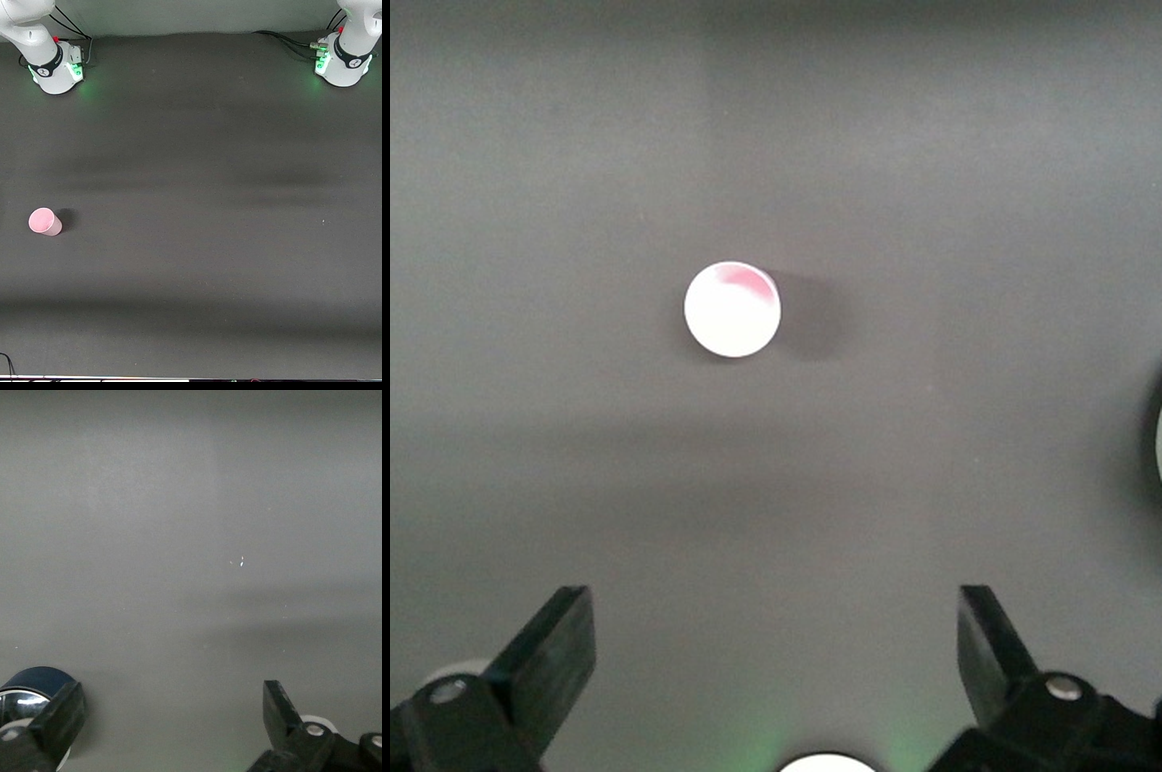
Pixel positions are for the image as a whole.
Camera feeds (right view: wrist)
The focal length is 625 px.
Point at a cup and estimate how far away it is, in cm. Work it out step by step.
Position in the image: (735, 308)
Opposite edges: (683, 310), (779, 310)
Size in pixels = 779 − 683 = 96 px
True size ≈ 8.4 cm
Depth = focal length × true size ÷ size in pixels = 625 × 8.4 ÷ 96 = 54.7 cm
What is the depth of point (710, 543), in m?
0.640
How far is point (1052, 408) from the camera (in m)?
0.586
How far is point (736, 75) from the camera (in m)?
0.539
